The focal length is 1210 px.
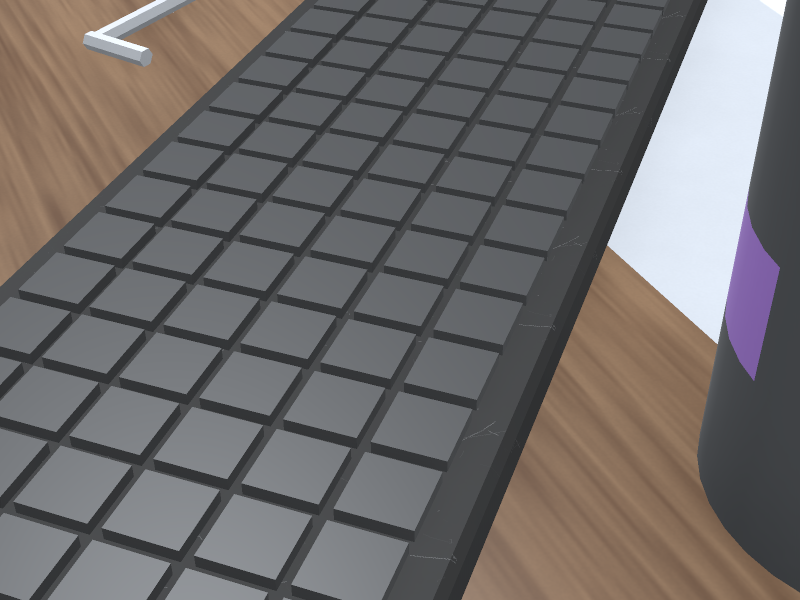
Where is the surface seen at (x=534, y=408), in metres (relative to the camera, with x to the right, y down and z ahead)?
(0.029, 0.023, 0.262)

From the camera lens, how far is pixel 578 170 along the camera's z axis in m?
0.321

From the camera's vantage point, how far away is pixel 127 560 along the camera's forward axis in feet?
0.706

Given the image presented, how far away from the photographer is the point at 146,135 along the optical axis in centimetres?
37.1

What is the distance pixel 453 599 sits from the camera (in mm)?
219

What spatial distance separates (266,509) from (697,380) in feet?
0.361

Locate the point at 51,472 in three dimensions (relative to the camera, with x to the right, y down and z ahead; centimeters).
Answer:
(-6.7, 3.3, 23.3)

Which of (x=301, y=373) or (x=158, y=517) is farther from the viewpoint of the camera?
(x=301, y=373)

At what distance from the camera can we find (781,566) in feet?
0.733

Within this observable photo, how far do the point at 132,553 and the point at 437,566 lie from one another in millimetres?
55

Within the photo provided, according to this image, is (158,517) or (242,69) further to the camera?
(242,69)

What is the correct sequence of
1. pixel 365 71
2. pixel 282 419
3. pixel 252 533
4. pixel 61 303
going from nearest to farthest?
pixel 252 533 → pixel 282 419 → pixel 61 303 → pixel 365 71

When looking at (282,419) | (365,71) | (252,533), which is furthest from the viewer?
(365,71)

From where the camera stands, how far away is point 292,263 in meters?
0.292

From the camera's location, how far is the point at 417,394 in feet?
0.834

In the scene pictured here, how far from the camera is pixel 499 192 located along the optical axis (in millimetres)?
315

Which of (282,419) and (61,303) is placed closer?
(282,419)

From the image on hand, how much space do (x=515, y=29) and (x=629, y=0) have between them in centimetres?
4.6

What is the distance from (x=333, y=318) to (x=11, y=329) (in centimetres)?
7.1

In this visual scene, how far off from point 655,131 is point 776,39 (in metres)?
0.085

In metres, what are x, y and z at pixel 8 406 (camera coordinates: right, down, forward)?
(-0.080, 0.022, 0.248)

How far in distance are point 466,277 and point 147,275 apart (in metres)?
0.075

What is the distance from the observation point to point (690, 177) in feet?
1.159
